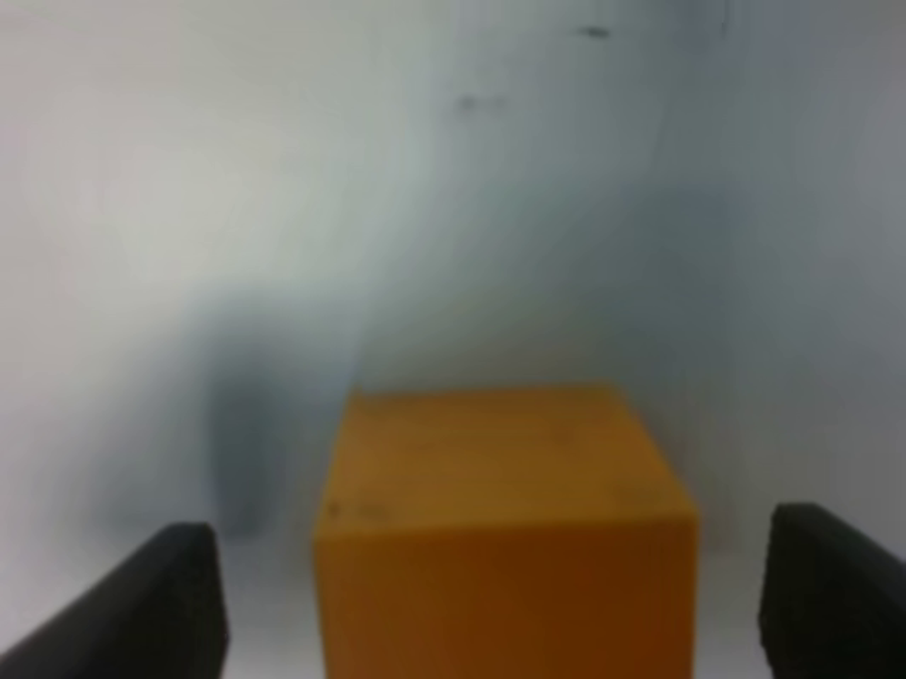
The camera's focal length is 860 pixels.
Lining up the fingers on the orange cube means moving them 0.2 cm right and 2.3 cm up.
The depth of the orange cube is 9.0 cm.
